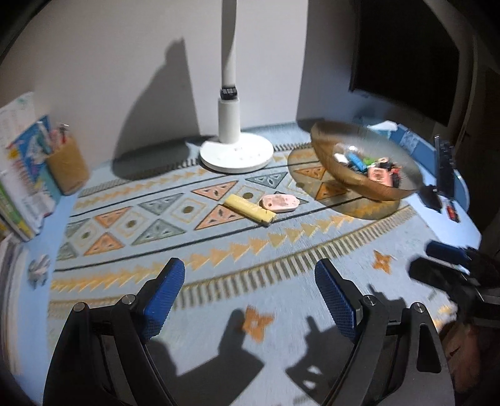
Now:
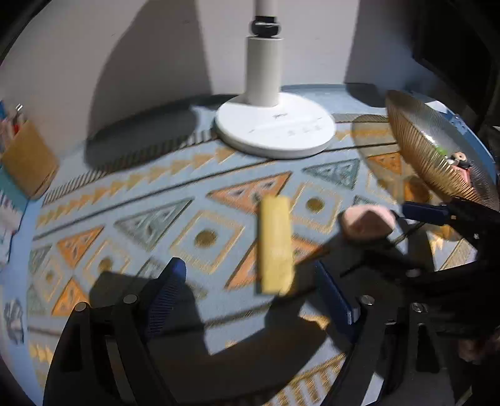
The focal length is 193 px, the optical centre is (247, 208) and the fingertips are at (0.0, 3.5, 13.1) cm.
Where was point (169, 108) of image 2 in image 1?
[172, 143]
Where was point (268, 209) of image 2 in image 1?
[222, 197]
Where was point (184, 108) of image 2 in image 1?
[182, 144]
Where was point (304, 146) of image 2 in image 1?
[247, 165]
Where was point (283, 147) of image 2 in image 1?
[235, 167]
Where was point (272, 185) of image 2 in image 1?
[226, 186]
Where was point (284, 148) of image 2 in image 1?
[236, 167]
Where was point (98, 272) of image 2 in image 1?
[126, 228]
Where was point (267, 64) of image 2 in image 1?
[230, 117]
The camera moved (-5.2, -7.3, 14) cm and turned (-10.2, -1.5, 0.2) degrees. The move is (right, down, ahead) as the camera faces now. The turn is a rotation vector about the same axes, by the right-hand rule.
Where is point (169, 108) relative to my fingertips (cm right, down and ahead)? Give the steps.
Same point in image 1: (172, 143)
Lens distortion: too large to triangulate
Depth by eye ≈ 26.0 cm
Right of the camera ≈ -12.6 cm
Down from the camera ≈ -16.1 cm
From the fingertips = (right, down, depth) - fingertips = (-12.6, -16.1, 26.0) - (0.0, 3.5, 13.1) = (-12.6, -19.6, 12.9) cm
Is that point where the fingertips would close? no
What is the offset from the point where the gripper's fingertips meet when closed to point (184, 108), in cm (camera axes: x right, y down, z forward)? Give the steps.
Same point in image 1: (182, 144)
Lens distortion: too large to triangulate
Depth by eye ≈ 26.5 cm
Right of the camera ≈ -10.0 cm
Down from the camera ≈ -15.9 cm
From the fingertips = (right, down, depth) - fingertips = (-10.0, -15.9, 26.5) - (0.0, 3.5, 13.1) = (-10.0, -19.4, 13.4) cm
Is that point where the fingertips would close? no
